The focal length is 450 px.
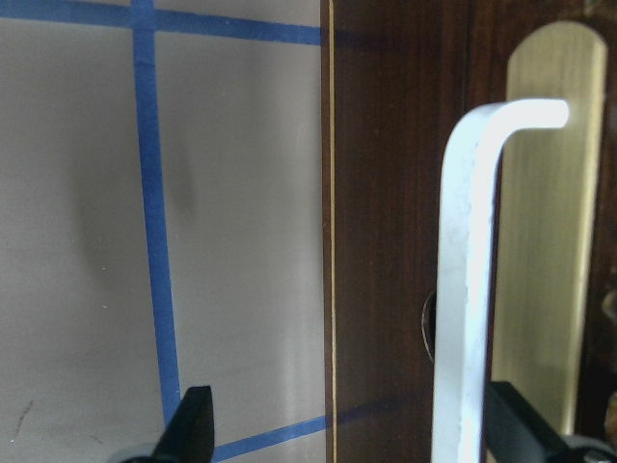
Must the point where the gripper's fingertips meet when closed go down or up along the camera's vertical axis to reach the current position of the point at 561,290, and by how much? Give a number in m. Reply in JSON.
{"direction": "up", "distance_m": 0.042}

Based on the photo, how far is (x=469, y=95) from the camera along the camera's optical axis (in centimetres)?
15.8

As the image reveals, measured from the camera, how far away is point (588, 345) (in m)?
0.120

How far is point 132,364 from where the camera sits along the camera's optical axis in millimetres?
238

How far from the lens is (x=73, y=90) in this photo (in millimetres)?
208

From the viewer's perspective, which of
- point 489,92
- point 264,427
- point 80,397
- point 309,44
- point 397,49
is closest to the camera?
point 489,92

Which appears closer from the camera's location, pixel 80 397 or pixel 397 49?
pixel 397 49

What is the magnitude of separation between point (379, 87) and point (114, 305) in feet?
0.559

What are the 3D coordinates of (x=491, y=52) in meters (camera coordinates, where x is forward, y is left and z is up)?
(0.147, -0.059, 0.060)

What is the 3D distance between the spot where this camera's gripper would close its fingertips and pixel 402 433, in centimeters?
7.7

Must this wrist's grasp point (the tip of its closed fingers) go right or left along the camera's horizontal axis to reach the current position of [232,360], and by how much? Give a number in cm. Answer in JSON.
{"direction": "left", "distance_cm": 5.8}

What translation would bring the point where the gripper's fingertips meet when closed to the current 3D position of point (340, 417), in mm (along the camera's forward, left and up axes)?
(115, -6, -56)

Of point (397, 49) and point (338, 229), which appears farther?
point (338, 229)

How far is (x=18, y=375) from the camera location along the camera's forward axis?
0.709ft

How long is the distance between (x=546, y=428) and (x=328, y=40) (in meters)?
0.210

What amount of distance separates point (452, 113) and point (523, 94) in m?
0.038

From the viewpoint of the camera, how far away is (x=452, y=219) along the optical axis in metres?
0.117

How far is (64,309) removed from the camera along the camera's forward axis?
22.0cm

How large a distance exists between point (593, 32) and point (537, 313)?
0.076 m

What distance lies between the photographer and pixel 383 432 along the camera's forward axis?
23.4cm

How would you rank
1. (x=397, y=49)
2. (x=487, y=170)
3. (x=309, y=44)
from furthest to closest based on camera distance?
(x=309, y=44), (x=397, y=49), (x=487, y=170)

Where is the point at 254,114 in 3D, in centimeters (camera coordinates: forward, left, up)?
(24.6, 3.1, 6.5)

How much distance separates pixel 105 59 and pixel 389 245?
6.35 inches

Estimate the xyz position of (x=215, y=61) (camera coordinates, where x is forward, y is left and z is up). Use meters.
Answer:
(0.233, 0.050, 0.090)

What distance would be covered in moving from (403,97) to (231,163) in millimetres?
100

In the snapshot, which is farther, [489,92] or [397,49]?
[397,49]

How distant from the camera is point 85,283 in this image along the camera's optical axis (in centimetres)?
22.3
